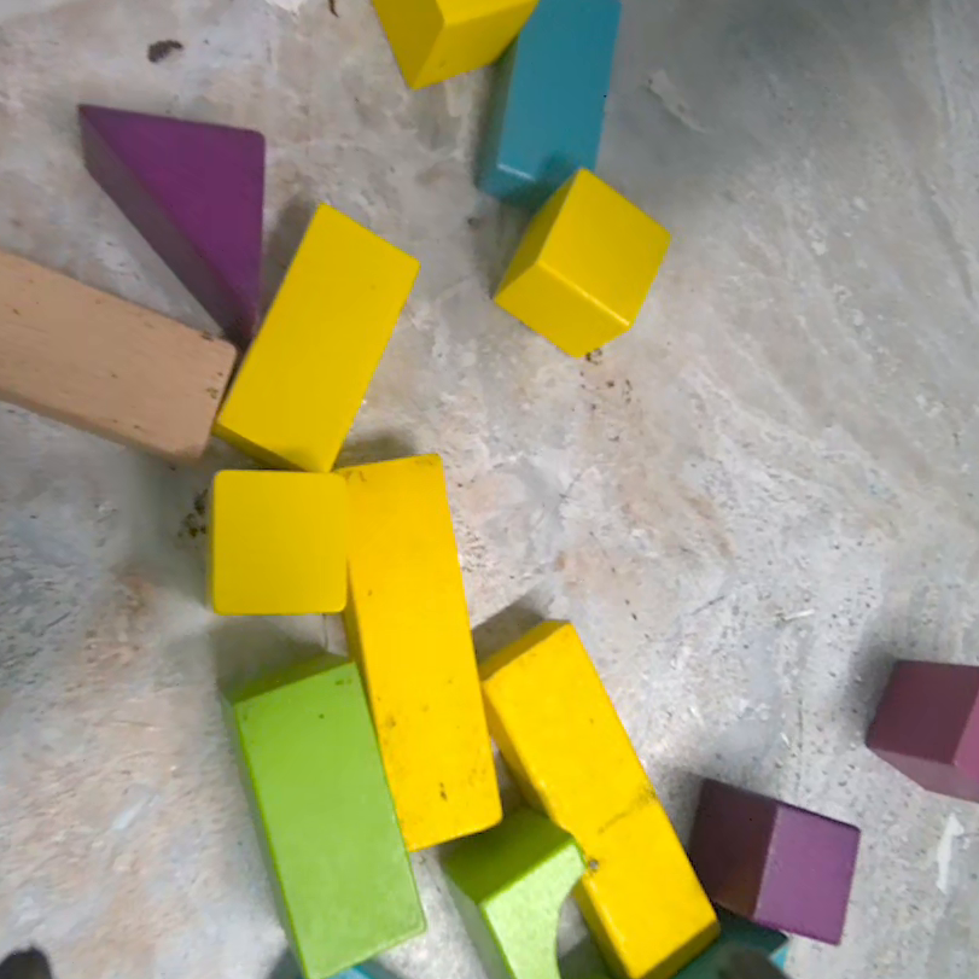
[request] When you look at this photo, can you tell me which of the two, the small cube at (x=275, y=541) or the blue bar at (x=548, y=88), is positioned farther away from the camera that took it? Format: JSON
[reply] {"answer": "blue bar"}
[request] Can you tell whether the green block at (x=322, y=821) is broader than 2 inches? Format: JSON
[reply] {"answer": false}
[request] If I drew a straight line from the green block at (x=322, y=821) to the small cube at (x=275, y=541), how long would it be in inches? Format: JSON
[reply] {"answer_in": 2}
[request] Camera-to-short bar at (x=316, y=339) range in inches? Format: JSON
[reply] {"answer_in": 8}
